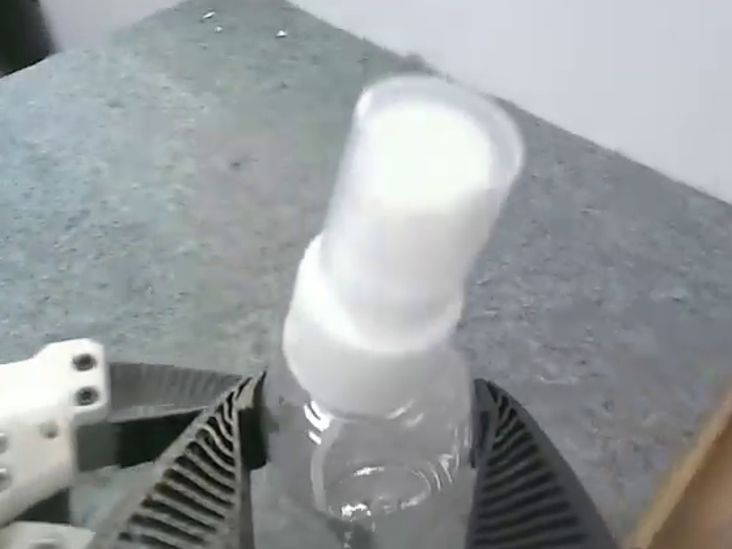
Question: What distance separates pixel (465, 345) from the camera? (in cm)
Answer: Looks like 35 cm.

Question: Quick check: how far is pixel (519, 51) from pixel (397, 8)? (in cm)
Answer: Straight line: 12 cm.

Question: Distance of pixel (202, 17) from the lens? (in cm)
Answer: 59 cm or so.

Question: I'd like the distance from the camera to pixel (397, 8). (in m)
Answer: I'd estimate 0.52 m.

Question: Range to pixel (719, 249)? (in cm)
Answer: Maybe 39 cm.

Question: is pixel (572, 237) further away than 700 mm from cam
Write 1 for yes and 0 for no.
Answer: 0

